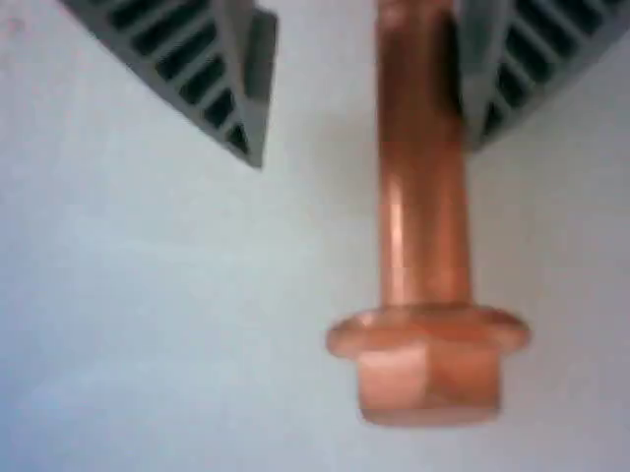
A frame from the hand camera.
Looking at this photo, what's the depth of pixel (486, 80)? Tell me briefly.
The image puts pixel (486, 80) at a depth of 3.5 inches.
